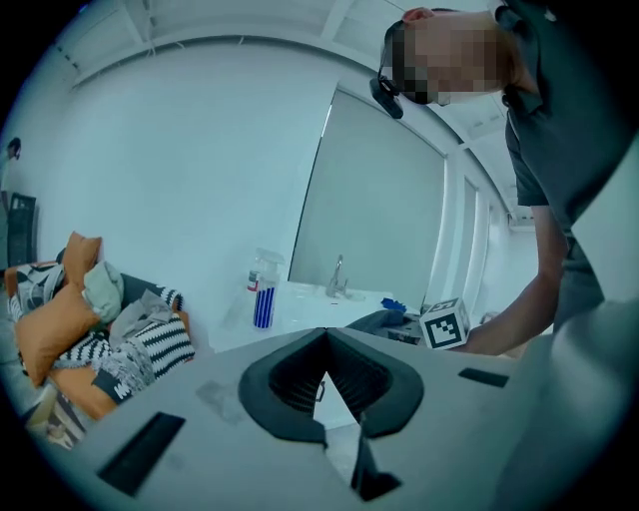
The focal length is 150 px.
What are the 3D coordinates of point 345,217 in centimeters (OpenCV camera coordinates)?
(17.8, -28.9, 110.4)

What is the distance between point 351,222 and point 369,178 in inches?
16.33

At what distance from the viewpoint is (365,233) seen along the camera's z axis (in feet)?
3.84

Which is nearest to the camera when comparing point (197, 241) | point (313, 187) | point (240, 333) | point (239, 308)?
point (240, 333)

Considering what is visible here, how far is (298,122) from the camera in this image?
2.549ft

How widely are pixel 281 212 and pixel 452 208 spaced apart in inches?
71.52

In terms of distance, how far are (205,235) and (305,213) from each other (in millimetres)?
634

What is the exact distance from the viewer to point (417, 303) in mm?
1492

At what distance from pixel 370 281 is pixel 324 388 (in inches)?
36.47

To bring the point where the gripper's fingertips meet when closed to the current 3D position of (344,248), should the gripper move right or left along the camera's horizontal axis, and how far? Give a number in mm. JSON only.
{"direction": "right", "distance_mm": 164}

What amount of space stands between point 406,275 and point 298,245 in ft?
3.59

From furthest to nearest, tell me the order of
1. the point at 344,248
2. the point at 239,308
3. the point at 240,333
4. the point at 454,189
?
1. the point at 454,189
2. the point at 344,248
3. the point at 239,308
4. the point at 240,333

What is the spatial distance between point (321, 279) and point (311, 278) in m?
0.08

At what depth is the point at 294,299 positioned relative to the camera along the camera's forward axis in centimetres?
72.2

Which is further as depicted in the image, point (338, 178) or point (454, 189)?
point (454, 189)

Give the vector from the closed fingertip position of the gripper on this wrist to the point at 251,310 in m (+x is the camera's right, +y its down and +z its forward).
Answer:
(-0.262, 0.146, 0.384)

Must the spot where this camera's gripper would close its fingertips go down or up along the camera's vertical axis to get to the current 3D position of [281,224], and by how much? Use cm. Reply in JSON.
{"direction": "up", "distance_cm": 22.9}

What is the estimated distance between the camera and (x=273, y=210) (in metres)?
0.79

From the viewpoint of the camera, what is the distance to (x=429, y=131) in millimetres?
1176

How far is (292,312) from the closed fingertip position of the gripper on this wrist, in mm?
540

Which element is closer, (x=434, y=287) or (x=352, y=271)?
(x=352, y=271)

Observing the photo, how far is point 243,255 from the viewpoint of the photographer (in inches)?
30.33

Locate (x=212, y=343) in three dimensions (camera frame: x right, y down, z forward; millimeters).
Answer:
(-285, 230, 307)

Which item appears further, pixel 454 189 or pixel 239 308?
pixel 454 189

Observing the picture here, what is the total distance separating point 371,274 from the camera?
1234 millimetres

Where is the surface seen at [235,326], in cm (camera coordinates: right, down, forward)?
(-25.1, 20.6, 37.6)

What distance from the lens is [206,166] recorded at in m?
0.66
